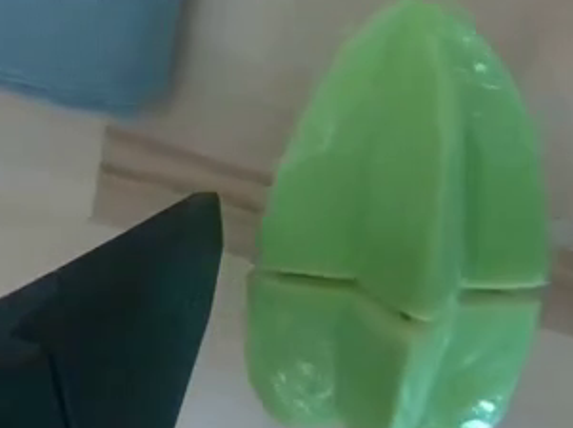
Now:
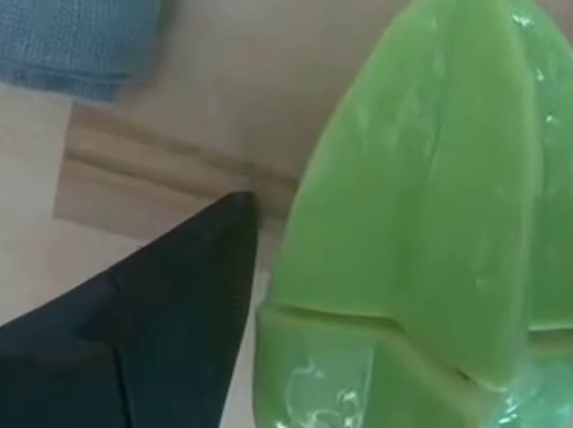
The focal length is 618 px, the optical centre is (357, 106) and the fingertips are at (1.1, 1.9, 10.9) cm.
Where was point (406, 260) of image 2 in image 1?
[365, 228]
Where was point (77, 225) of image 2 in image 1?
[109, 226]
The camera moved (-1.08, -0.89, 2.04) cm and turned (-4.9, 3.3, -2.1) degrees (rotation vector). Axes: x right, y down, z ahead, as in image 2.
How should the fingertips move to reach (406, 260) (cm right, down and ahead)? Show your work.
Match in image 1: (365, 228)
Lens distortion: small
With the camera's turn undone = (365, 228) rotated by (4.9, -3.3, 2.1) degrees = (326, 174)
Disparity in y = 174 - 260 = -86 px
Pixels from centre = 174 - 106 = 68 px
Depth = (focal length * move down - pixels from centre * move ahead) / disparity = (618 * (-0.89) - 68 * 2.04) / (-86) = (-550.02 - 138.72) / (-86) = -688.74 / (-86) = 8.0 cm
Right of the camera = (x - centre x) * depth / focal length = (406 - 357) * 8.0 / 618 = 0.6 cm
Down from the camera = (y - centre y) * depth / focal length = (260 - 106) * 8.0 / 618 = 2.0 cm
From the fingertips = (right, down, depth) - fingertips = (0.6, 2.0, 8.0) - (1.1, 1.9, 10.9) = (-0.5, 0.1, -2.9) cm
Between the fingers? maybe
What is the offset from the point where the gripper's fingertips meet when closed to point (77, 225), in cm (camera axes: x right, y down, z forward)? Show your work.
Match in image 1: (109, 226)
Lens distortion: small
With the camera's turn undone = (109, 226) rotated by (4.9, -3.3, 2.1) degrees = (67, 164)
Disparity in y = 164 - 225 = -61 px
Pixels from centre = 164 - 106 = 58 px
Depth = (focal length * move down - pixels from centre * move ahead) / disparity = (618 * (-0.89) - 58 * 2.04) / (-61) = (-550.02 - 118.32) / (-61) = -668.34 / (-61) = 11.0 cm
Right of the camera = (x - centre x) * depth / focal length = (77 - 357) * 11.0 / 618 = -5.0 cm
Down from the camera = (y - centre y) * depth / focal length = (225 - 106) * 11.0 / 618 = 2.1 cm
From the fingertips = (right, down, depth) - fingertips = (-5.0, 2.1, 11.0) - (1.1, 1.9, 10.9) = (-6.1, 0.2, 0.1) cm
Between the fingers? no
